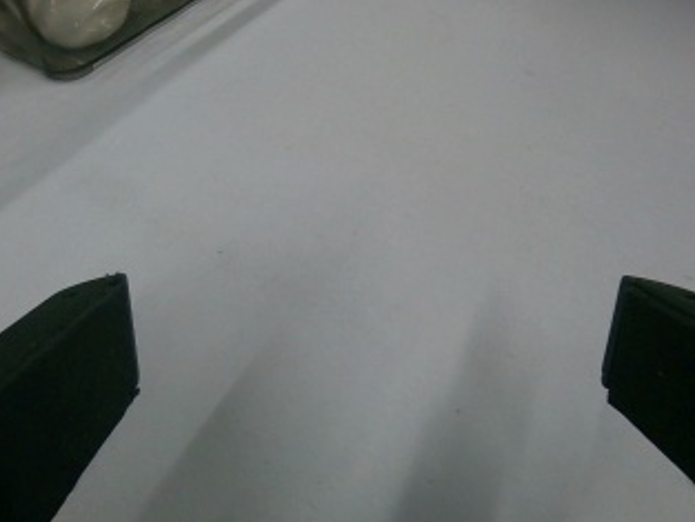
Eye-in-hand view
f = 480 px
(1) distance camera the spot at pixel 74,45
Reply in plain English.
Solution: From the lens, the spot at pixel 74,45 is about 7.0 inches away.
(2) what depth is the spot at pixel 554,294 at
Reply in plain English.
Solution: The photo places the spot at pixel 554,294 at a depth of 6.0 inches.
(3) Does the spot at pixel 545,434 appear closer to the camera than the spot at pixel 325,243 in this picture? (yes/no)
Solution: yes
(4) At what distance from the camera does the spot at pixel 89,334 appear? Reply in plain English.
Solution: From the lens, the spot at pixel 89,334 is about 2.7 inches away.
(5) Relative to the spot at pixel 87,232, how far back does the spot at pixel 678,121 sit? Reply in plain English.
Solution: The additional distance from the camera to the spot at pixel 678,121, beyond the spot at pixel 87,232, is 2.7 inches.
